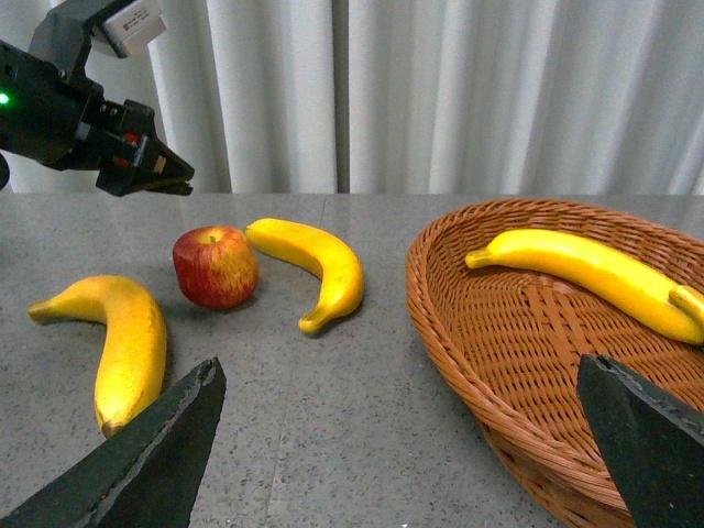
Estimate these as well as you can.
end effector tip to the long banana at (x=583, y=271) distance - 34cm
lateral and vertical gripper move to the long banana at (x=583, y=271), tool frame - right by 19cm, then down by 12cm
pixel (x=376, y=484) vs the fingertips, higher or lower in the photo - lower
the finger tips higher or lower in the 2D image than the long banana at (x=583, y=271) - lower
